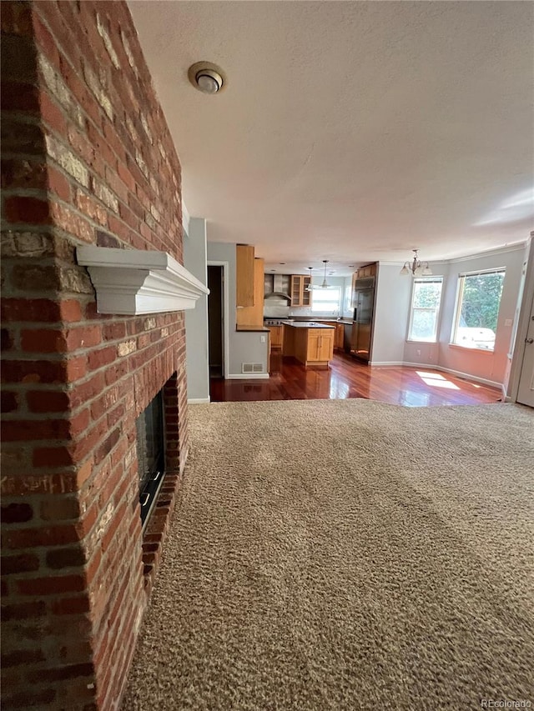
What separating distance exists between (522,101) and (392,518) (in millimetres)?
2445

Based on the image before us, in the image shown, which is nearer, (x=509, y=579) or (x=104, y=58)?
(x=104, y=58)

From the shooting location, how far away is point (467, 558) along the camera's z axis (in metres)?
1.48

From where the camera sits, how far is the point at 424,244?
4.61 meters

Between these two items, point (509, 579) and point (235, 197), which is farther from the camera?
point (235, 197)

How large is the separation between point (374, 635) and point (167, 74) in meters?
2.63

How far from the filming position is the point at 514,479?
7.11 feet

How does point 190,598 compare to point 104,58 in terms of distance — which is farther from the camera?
point 190,598

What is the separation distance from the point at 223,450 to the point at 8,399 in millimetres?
2006

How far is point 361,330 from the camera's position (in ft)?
22.7

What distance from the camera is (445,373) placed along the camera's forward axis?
5902 millimetres

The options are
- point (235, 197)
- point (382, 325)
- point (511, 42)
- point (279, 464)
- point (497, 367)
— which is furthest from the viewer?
point (382, 325)

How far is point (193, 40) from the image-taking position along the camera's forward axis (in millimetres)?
1131

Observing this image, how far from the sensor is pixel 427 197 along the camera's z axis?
2.67 meters

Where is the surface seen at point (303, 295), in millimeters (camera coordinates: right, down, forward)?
(1177, -1947, 8898)

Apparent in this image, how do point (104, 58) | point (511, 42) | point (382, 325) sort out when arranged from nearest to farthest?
1. point (104, 58)
2. point (511, 42)
3. point (382, 325)

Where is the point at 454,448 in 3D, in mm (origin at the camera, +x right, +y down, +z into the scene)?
(1791, 894, 2625)

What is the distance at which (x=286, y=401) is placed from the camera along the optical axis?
3834 mm

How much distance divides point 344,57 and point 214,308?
4630mm

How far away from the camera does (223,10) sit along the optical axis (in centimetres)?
102

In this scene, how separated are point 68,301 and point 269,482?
184cm

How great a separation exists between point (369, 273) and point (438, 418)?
425 centimetres

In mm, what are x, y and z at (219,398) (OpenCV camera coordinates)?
(-706, 626, 4039)
